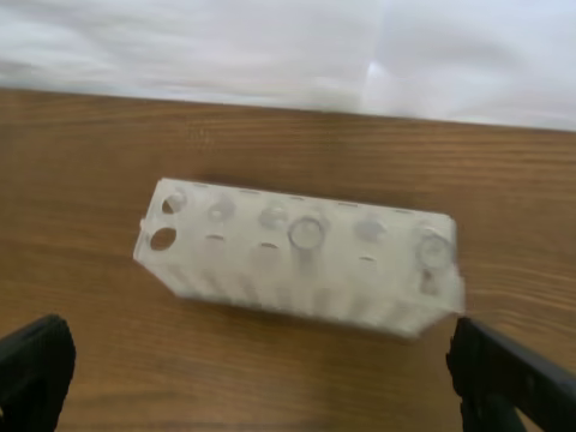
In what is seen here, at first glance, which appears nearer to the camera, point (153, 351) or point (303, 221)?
point (303, 221)

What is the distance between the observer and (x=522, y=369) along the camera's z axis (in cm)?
7.7

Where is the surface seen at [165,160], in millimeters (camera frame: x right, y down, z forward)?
(-115, -52, 360)

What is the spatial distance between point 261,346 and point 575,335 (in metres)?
0.218

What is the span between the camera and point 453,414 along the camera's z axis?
10.37 inches

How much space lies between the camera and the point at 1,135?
0.381 m

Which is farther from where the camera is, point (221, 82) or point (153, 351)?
point (221, 82)

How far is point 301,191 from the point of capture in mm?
338

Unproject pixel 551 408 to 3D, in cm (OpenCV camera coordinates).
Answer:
(4.4, 3.2, 6.8)

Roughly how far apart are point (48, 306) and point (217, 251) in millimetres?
176

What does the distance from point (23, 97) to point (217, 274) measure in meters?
0.338

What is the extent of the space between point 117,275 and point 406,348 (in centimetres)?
22.9

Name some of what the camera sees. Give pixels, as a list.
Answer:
- clear plastic rack (297, 259)

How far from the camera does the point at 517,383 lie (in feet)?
0.249

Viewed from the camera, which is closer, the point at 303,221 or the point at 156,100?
the point at 303,221

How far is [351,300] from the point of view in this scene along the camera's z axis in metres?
0.240

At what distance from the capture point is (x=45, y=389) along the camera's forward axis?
85 mm

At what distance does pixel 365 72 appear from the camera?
1.075 ft
